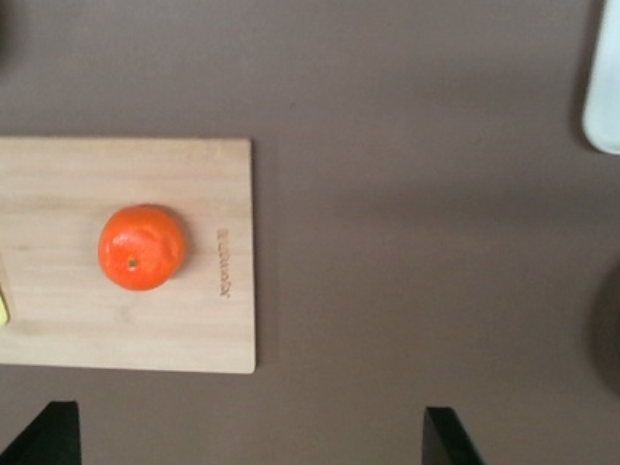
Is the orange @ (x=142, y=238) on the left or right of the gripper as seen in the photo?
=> left
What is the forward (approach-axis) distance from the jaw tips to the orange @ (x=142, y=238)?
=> 13.2 inches
